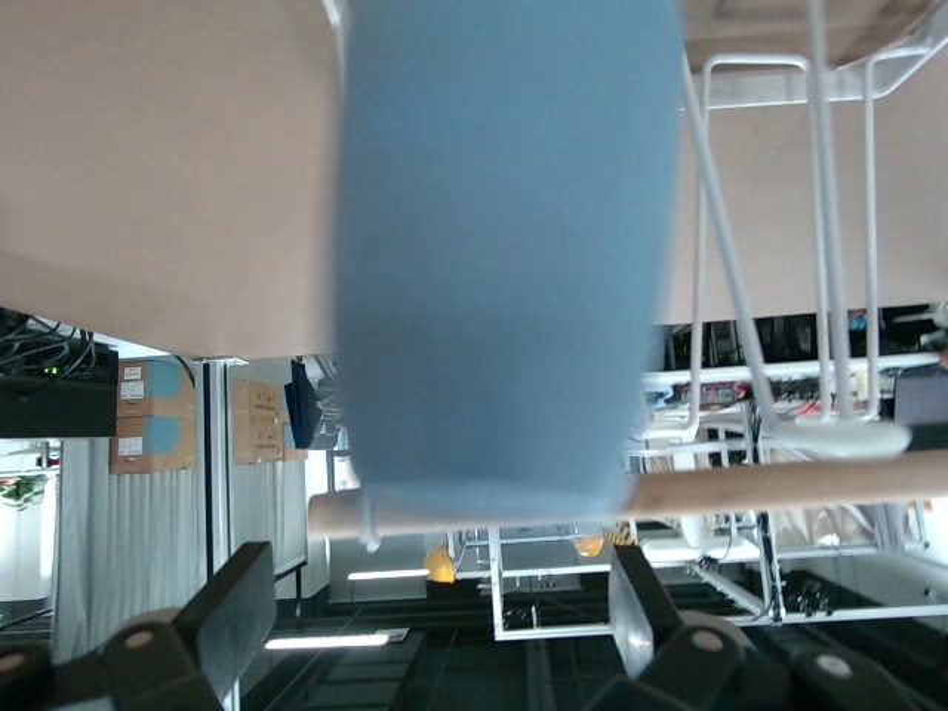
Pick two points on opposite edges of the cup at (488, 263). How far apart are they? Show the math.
Physical size ≈ 7.4 cm
Edges: (335, 263), (665, 263)
Size in pixels = 665 - 335 = 330 px
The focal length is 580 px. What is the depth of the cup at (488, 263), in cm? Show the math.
Depth = focal length · physical size / size in pixels = 580 · 7.4 / 330 = 13.0 cm
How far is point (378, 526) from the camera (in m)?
0.153
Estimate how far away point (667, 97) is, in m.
0.132
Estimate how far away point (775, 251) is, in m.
0.522
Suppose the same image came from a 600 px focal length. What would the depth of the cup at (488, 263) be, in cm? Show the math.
Depth = focal length · physical size / size in pixels = 600 · 7.4 / 330 = 13.5 cm
